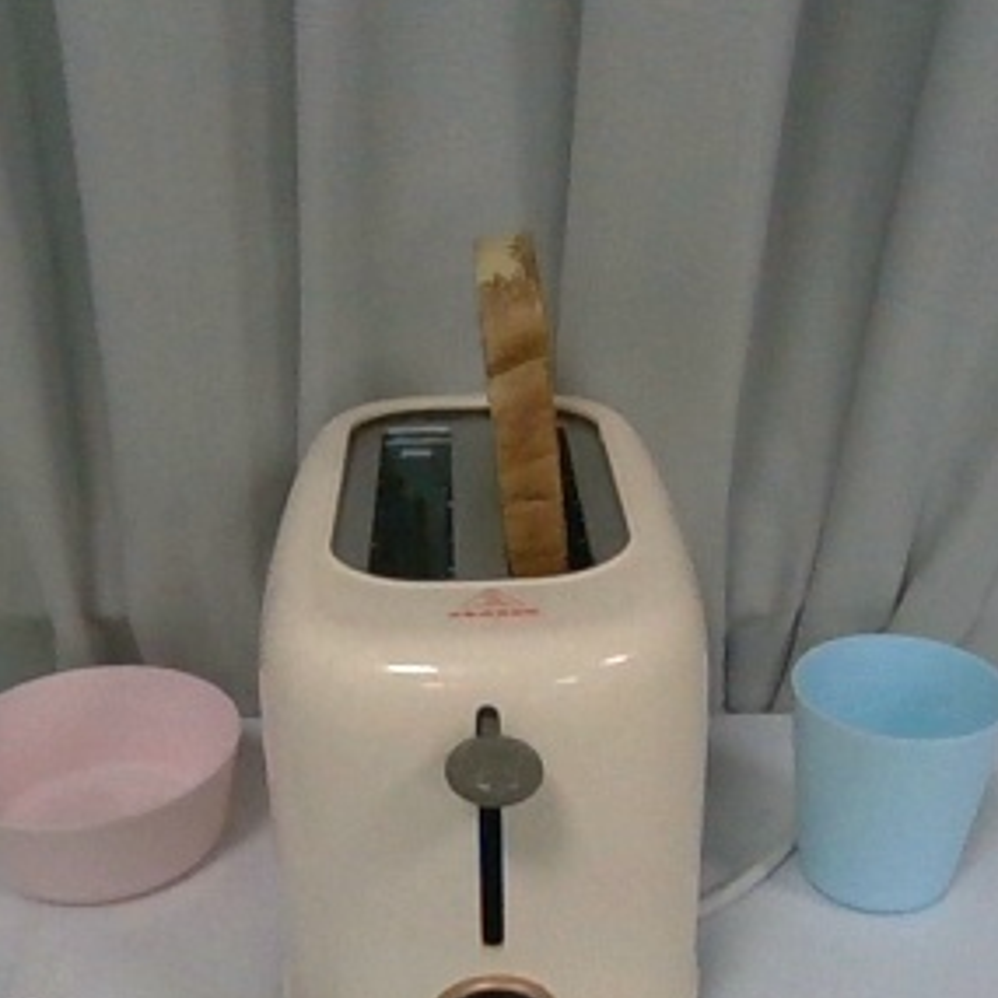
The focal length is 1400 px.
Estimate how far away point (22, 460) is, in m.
0.554
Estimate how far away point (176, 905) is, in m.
0.531
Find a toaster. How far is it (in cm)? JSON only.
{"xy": [488, 737], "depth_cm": 35.9}
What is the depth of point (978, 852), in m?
0.548
